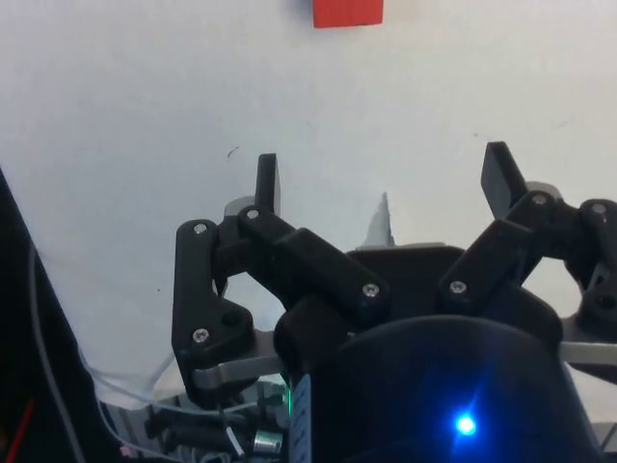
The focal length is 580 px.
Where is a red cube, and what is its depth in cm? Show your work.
Location: (331, 13)
Edge pixels: (313, 13), (382, 13)
Apparent size = 382 - 313 = 69 px
True size ≈ 4.9 cm
Distance = focal length × true size / apparent size = 580 × 4.9 / 69 = 41.2 cm
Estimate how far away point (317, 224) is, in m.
0.615
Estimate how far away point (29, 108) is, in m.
0.526
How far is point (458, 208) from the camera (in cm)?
60.0
